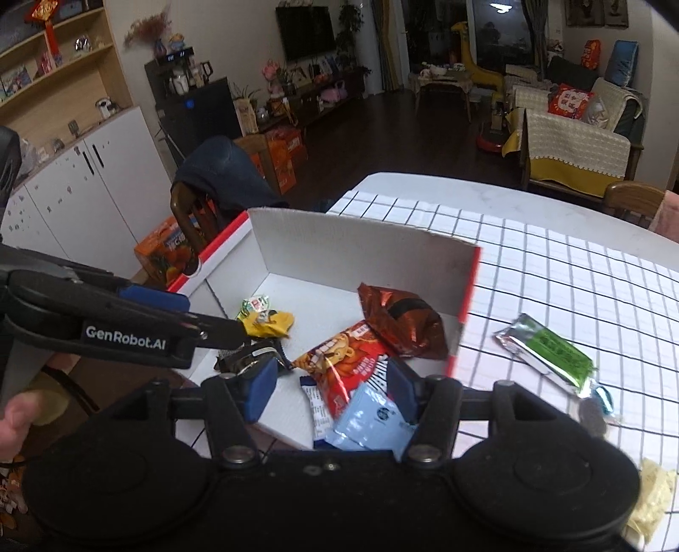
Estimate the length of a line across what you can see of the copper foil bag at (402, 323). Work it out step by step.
Actual size ≈ 8.0 cm
Opposite edges: (364, 317), (444, 331)
Apparent size = √((444 − 364)² + (331 − 317)²) = 81 px
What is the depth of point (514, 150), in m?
1.603
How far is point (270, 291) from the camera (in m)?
0.424
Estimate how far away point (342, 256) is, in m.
0.363
